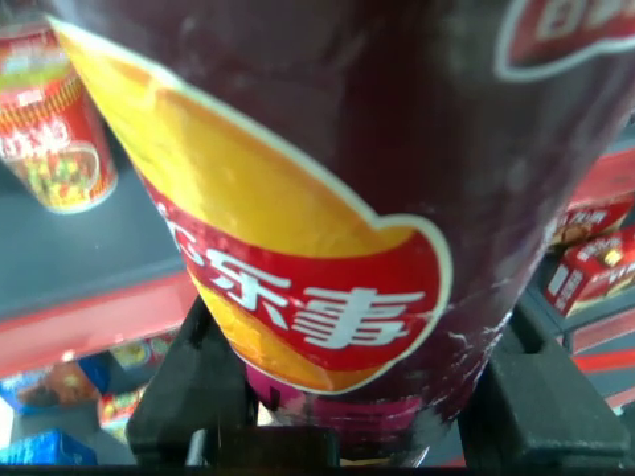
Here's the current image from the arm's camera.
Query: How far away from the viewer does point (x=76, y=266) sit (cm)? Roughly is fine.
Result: 29 cm
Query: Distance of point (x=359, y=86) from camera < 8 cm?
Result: Yep
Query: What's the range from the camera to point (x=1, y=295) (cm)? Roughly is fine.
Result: 28 cm
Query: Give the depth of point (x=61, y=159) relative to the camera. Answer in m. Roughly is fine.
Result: 0.31 m
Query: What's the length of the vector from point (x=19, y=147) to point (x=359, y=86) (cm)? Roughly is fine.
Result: 33 cm
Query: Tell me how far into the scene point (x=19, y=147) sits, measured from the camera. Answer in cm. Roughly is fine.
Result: 29 cm
